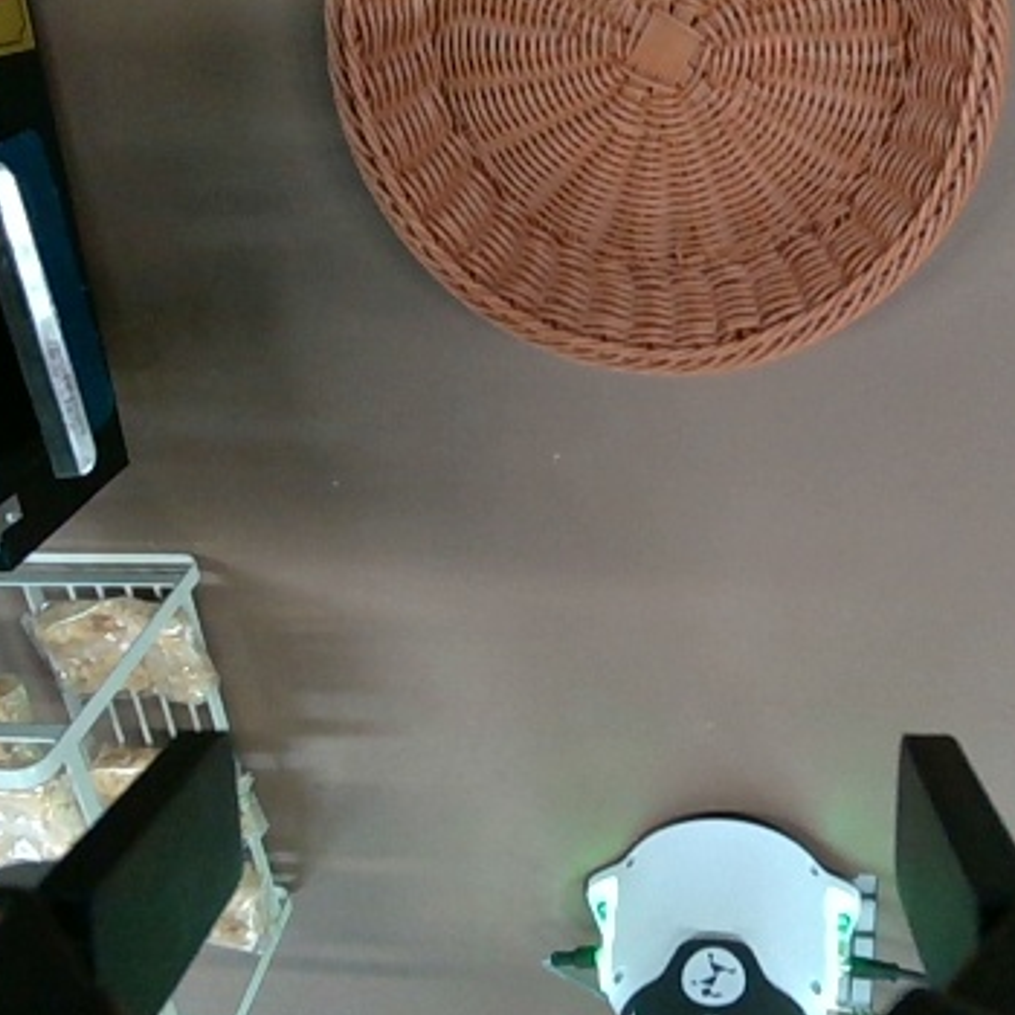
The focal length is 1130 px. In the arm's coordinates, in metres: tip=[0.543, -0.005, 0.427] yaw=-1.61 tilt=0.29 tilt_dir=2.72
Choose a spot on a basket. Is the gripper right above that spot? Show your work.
Basket: at (668, 24)
Where the gripper would land: (723, 139)
Error right in the picture ≈ -0.026 m
Error up in the picture ≈ 0.052 m
Picture right, in the arm's axes = (cos(yaw), sin(yaw)) = (cos(-1.61), sin(-1.61)) = (-0.039, -0.999)
Picture up, in the arm's axes = (-sin(yaw), cos(yaw)) = (0.999, -0.039)
Move = error right × picture right + error up × picture up = -0.026 × (-0.039, -0.999) + 0.052 × (0.999, -0.039) = (0.053, 0.024) m
Target = tip + move = (0.543, -0.005) + (0.053, 0.024) = (0.596, 0.019) m
Distance to move = √(0.053² + 0.024²) = 0.058 m
Lined up (within 0.02 m)? 0.058 ≥ 0.02, so no
